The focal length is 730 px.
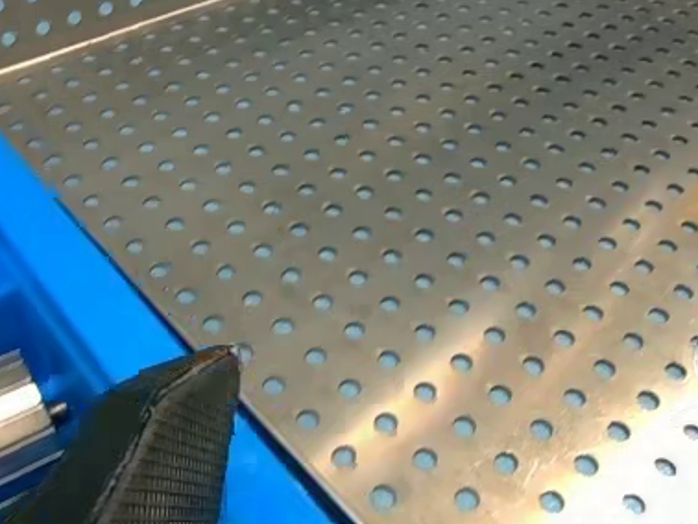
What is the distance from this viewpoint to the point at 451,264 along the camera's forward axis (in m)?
0.25

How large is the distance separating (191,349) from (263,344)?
2.2cm

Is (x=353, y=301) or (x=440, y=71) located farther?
(x=440, y=71)

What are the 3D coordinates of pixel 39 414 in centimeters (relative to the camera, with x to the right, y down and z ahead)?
(-6.8, 3.4, 16.5)

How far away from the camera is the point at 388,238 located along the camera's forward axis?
0.851ft

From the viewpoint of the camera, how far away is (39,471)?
17.2 centimetres

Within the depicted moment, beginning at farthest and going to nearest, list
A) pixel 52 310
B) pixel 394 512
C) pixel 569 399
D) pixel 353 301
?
pixel 353 301 > pixel 569 399 > pixel 394 512 > pixel 52 310

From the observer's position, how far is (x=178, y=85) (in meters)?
0.33

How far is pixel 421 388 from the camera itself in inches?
8.49

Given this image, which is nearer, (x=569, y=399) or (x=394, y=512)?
(x=394, y=512)

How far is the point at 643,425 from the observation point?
8.04 inches

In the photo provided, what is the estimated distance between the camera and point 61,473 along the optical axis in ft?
0.23

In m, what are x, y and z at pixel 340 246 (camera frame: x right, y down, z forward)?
(-0.002, -0.005, 0.257)

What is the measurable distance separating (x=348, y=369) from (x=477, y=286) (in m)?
0.05

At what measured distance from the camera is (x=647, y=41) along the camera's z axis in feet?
1.17

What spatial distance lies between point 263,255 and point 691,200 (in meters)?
0.16

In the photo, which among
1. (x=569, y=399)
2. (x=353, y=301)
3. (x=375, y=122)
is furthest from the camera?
(x=375, y=122)

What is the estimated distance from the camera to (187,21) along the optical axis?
1.213ft

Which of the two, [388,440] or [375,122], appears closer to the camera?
[388,440]

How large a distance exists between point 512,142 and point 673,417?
13.5cm

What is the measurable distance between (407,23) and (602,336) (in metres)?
0.21

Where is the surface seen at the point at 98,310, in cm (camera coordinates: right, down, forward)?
(-5.1, 1.0, 15.4)

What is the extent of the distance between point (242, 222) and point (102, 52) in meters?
0.14
